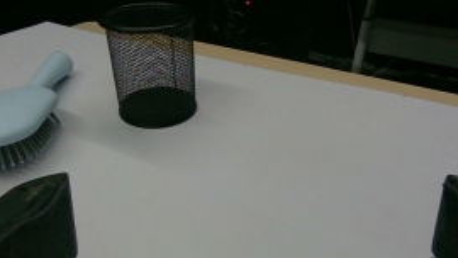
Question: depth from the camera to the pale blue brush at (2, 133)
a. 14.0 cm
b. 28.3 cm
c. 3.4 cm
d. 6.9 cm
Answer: b

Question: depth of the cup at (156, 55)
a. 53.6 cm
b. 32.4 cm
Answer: b

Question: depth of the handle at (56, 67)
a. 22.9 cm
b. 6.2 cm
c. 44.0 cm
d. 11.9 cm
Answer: c

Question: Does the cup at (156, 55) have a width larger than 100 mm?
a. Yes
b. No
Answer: b

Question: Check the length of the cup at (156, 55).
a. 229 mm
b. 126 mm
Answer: b

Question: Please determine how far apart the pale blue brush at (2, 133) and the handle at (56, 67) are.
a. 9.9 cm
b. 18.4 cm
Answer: b

